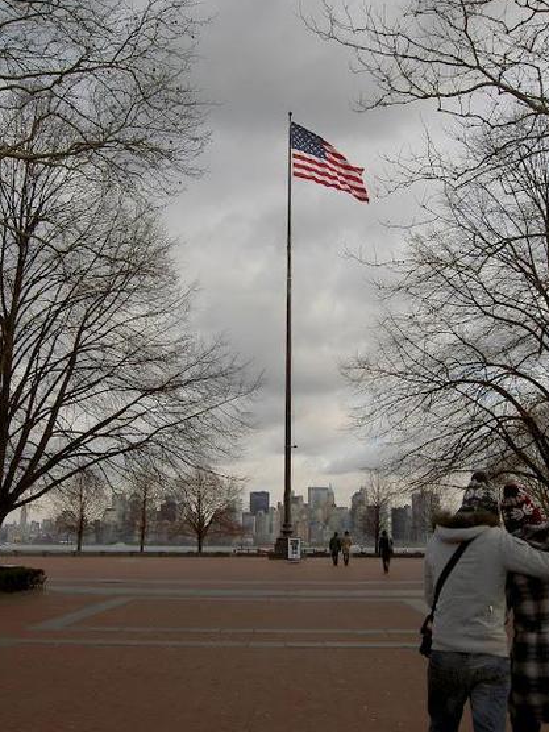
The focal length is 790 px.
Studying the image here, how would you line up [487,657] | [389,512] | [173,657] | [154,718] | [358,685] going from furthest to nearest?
1. [389,512]
2. [173,657]
3. [358,685]
4. [154,718]
5. [487,657]

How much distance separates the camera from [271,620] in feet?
45.9

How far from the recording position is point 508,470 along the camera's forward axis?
19460mm

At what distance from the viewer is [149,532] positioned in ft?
214

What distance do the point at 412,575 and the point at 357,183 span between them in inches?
515

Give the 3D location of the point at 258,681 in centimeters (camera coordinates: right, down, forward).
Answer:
(-17, 342, 856)

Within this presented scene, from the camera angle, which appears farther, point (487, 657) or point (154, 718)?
point (154, 718)

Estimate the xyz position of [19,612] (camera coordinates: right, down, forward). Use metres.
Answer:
(-5.01, 4.84, 15.54)

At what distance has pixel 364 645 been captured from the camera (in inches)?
440

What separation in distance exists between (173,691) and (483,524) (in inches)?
211

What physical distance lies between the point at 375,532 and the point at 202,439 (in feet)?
136

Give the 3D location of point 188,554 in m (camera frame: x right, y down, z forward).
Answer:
(-5.00, 11.03, 46.21)

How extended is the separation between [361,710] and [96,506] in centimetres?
5193

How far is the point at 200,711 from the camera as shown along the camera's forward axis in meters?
7.14

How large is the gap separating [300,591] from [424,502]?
15.1 meters

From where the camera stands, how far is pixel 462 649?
11.8 ft

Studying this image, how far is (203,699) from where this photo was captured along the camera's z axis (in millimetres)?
7622

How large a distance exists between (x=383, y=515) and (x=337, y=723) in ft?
183

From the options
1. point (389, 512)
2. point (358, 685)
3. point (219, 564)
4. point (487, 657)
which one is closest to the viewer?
point (487, 657)

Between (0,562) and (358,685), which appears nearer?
(358,685)

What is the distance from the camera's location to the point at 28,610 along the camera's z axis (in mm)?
15962

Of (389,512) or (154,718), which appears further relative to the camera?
(389,512)

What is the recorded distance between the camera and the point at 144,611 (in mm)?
15489
